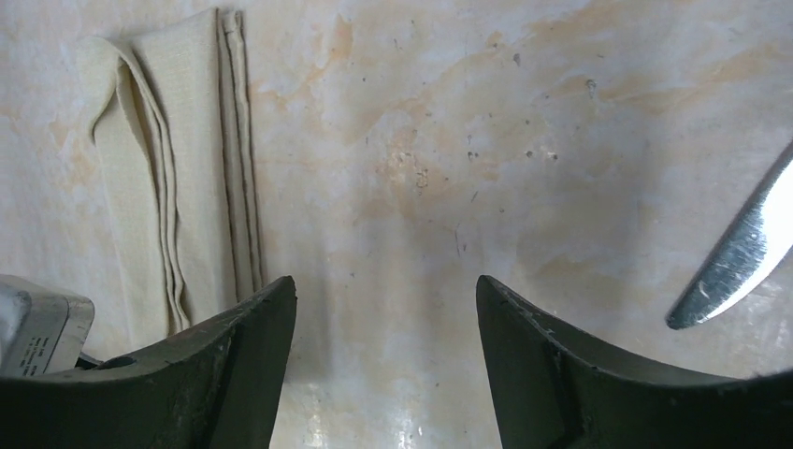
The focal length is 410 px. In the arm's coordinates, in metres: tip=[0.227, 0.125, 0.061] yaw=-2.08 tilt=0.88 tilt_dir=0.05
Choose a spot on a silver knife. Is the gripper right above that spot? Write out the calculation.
Silver knife: pixel (756, 243)
Spot straight below the gripper: (443, 257)
Error right in the image ≈ 0.111 m
Error up in the image ≈ 0.018 m
Image right, in the arm's axes = (cos(yaw), sin(yaw)) = (cos(-2.08), sin(-2.08)) = (-0.487, -0.873)
Image up, in the arm's axes = (-sin(yaw), cos(yaw)) = (0.873, -0.487)
Move = error right * image right + error up * image up = 0.111 * (-0.487, -0.873) + 0.018 * (0.873, -0.487) = (-0.038, -0.106) m
Target = tip + move = (0.227, 0.125) + (-0.038, -0.106) = (0.189, 0.019) m
Distance to move = sqrt((-0.038)^2 + (-0.106)^2) = 0.113 m
Lined up (within 0.02 m)? 0.113 >= 0.02, so no
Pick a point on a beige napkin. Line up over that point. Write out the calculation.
Beige napkin: pixel (164, 77)
Spot straight below the gripper: (443, 257)
Error right in the image ≈ -0.201 m
Error up in the image ≈ 0.100 m
Image right, in the arm's axes = (cos(yaw), sin(yaw)) = (cos(-2.08), sin(-2.08)) = (-0.487, -0.873)
Image up, in the arm's axes = (-sin(yaw), cos(yaw)) = (0.873, -0.487)
Move = error right * image right + error up * image up = -0.201 * (-0.487, -0.873) + 0.100 * (0.873, -0.487) = (0.185, 0.127) m
Target = tip + move = (0.227, 0.125) + (0.185, 0.127) = (0.412, 0.252) m
Distance to move = sqrt(0.185^2 + 0.127^2) = 0.224 m
Lined up to begin with (within 0.02 m)? 0.224 >= 0.02, so no
